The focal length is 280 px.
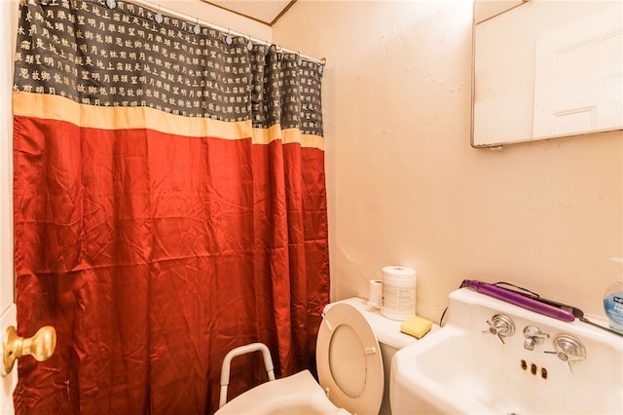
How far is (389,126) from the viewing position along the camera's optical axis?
1.17m

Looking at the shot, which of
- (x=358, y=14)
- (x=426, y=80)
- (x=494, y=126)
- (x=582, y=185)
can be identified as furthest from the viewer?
(x=358, y=14)

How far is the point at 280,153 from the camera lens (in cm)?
129

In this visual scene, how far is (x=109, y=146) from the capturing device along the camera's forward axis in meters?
1.01

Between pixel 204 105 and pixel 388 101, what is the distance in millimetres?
765

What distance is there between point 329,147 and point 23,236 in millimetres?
1212

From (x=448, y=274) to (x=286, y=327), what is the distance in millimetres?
741

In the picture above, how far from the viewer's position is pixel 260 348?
1213 millimetres

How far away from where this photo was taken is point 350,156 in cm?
135

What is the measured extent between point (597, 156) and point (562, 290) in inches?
13.6

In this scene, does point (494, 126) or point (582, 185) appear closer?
point (582, 185)

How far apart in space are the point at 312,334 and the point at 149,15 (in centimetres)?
154

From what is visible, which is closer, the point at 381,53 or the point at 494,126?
the point at 494,126

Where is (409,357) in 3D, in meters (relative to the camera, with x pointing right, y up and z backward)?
(0.22, -0.34, -0.64)

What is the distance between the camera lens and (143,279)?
41.5 inches

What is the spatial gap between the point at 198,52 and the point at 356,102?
710 millimetres

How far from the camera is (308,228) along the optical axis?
1.43m

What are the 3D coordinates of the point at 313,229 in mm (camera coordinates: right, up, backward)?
(12, -112, -1446)

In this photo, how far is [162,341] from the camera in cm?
110

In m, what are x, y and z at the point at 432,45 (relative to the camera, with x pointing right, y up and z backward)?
(0.43, 0.58, -1.01)

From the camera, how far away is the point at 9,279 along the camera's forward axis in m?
0.58

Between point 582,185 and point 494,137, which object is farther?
point 494,137

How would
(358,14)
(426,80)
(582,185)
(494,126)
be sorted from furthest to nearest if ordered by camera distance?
(358,14), (426,80), (494,126), (582,185)
